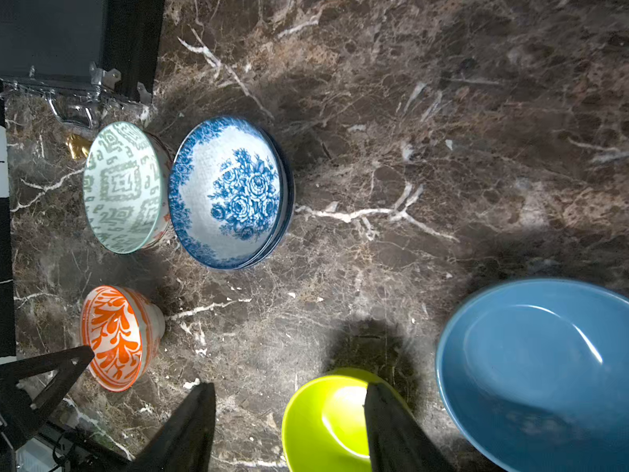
If I'm looking through this camera, how far away is the yellow bowl seen at (325, 425)? No need to be exact.
24cm.
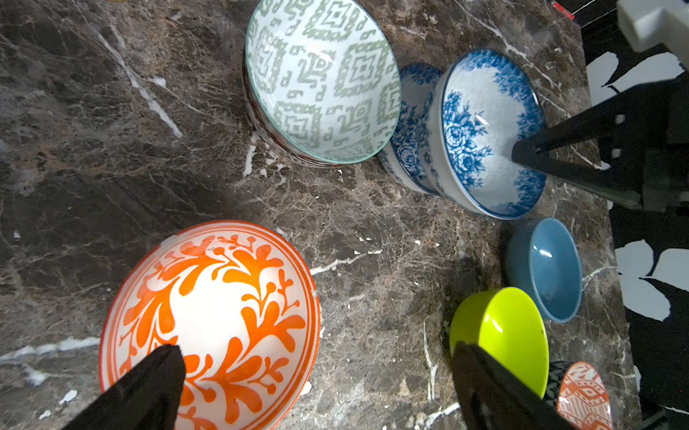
If I'm looking through this camera, how far away is the orange leaf-patterned bowl seen at (209, 332)? No need to be exact.
18cm.
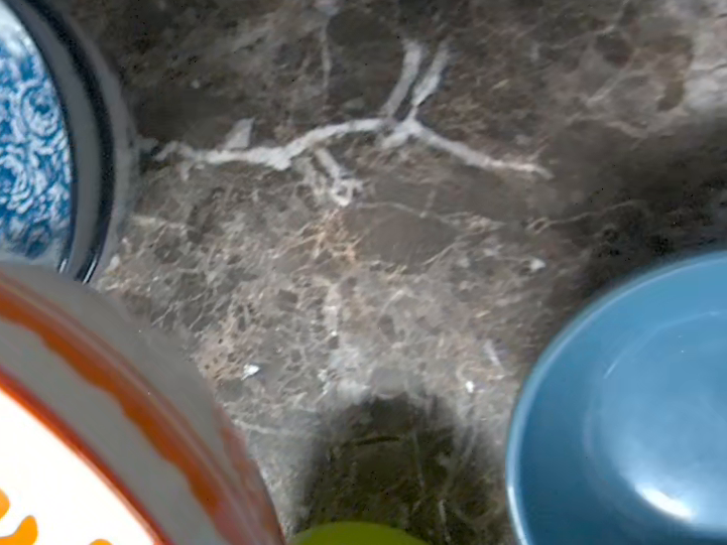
If I'm looking through this camera, how far away is the surface at (357, 382)? No need to be exact.
25cm.
